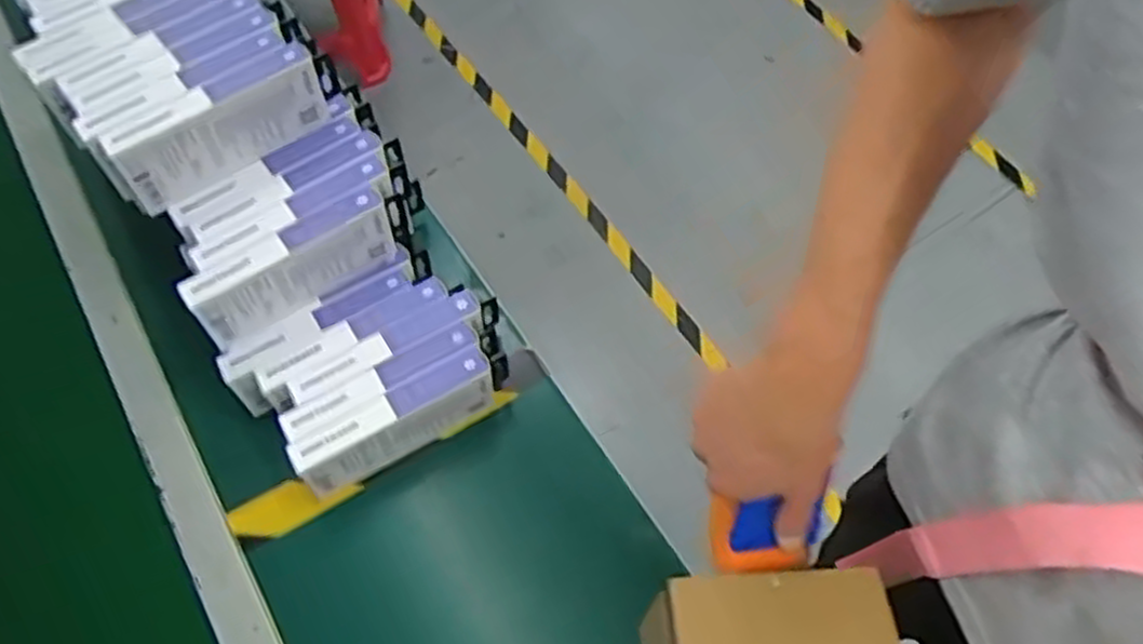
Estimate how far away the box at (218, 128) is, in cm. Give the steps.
Endpoints: (124, 180), (317, 74)
Real size ≈ 18.1 cm
Apparent size = √((317 − 124)² + (180 − 74)²) = 220 px
Focal length ≈ 820 px
Distance from the camera = focal length × real size ÷ apparent size = 820 × 18.1 ÷ 220 = 67.5 cm
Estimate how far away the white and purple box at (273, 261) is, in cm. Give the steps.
Endpoints: (196, 318), (387, 213)
Real size ≈ 18.4 cm
Apparent size = √((387 − 196)² + (318 − 213)²) = 218 px
Distance from the camera = focal length × real size ÷ apparent size = 820 × 18.4 ÷ 218 = 69.2 cm
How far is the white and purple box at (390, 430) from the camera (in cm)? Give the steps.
Endpoints: (297, 474), (490, 368)
Real size ≈ 18.7 cm
Apparent size = √((490 − 297)² + (474 − 368)²) = 220 px
Distance from the camera = focal length × real size ÷ apparent size = 820 × 18.7 ÷ 220 = 69.7 cm
